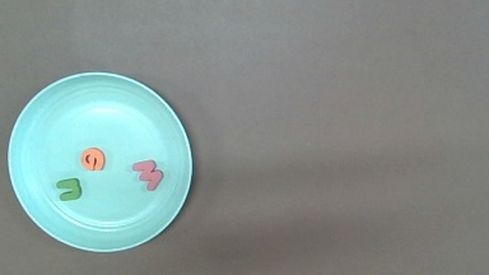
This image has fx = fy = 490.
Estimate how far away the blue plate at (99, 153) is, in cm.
53.3
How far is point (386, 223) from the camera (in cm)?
57.9
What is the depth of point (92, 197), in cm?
56.0
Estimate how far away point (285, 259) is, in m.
0.584
